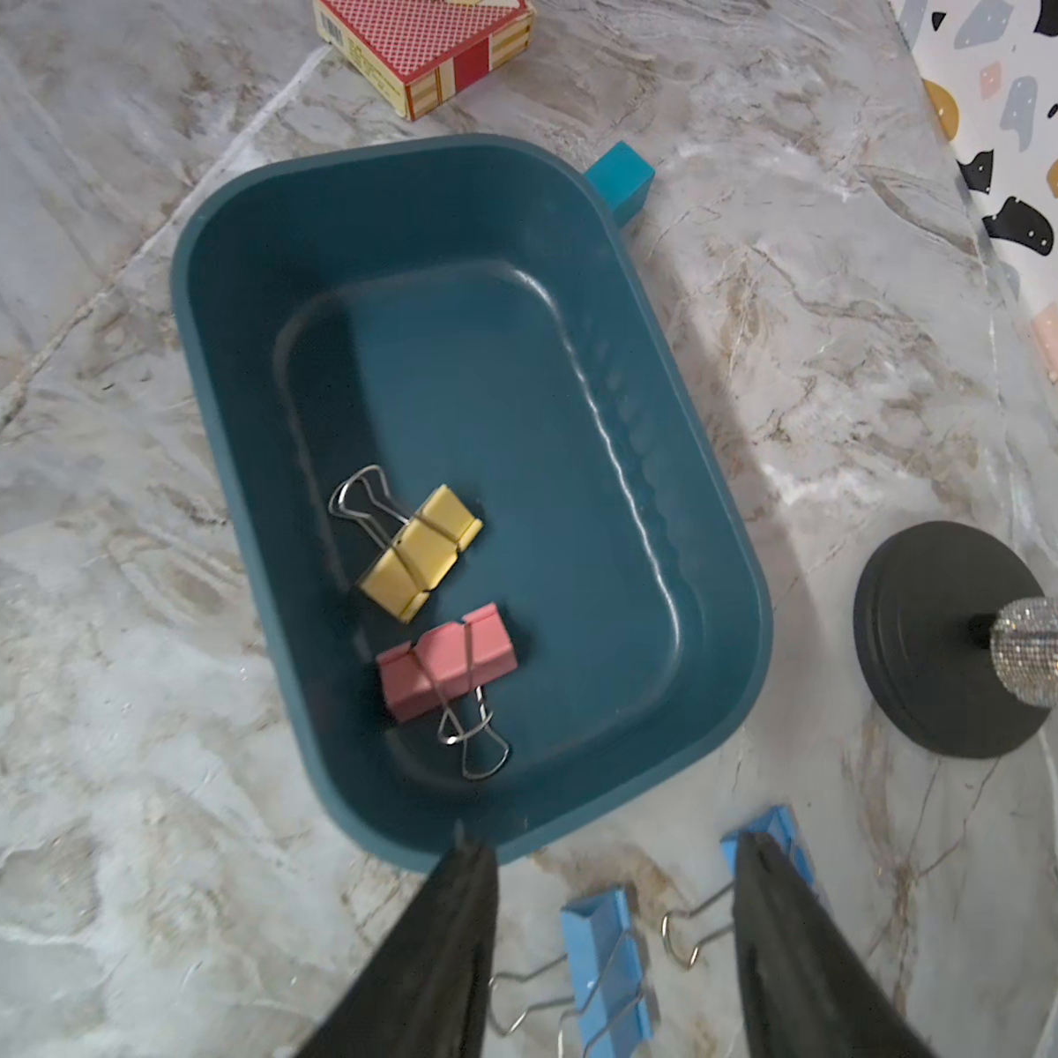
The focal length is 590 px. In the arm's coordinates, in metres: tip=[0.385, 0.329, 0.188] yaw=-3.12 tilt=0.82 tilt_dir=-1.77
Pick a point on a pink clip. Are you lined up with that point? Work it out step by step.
Pink clip: at (466, 655)
Spot straight below the gripper: (536, 797)
Offset right in the image ≈ -0.029 m
Offset up in the image ≈ 0.048 m
Image right, in the arm's axes = (cos(yaw), sin(yaw)) = (cos(-3.12), sin(-3.12)) = (-1.000, -0.022)
Image up, in the arm's axes = (-sin(yaw), cos(yaw)) = (0.022, -1.000)
Move = offset right · image right + offset up · image up = -0.029 · (-1.000, -0.022) + 0.048 · (0.022, -1.000) = (0.030, -0.047) m
Goal = tip + move = (0.385, 0.329) + (0.030, -0.047) = (0.415, 0.282) m
Length of the move = √(0.030² + (-0.047)²) = 0.056 m
Lined up (within 0.02 m)? 0.056 ≥ 0.02, so no
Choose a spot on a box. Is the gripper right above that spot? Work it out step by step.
Box: at (426, 46)
Spot straight below the gripper: (536, 797)
Offset right in the image ≈ -0.075 m
Offset up in the image ≈ 0.332 m
Image right, in the arm's axes = (cos(yaw), sin(yaw)) = (cos(-3.12), sin(-3.12)) = (-1.000, -0.022)
Image up, in the arm's axes = (-sin(yaw), cos(yaw)) = (0.022, -1.000)
Move = offset right · image right + offset up · image up = -0.075 · (-1.000, -0.022) + 0.332 · (0.022, -1.000) = (0.082, -0.330) m
Goal = tip + move = (0.385, 0.329) + (0.082, -0.330) = (0.467, -0.001) m
Length of the move = √(0.082² + (-0.330)²) = 0.340 m
Lined up (within 0.02 m)? 0.340 ≥ 0.02, so no
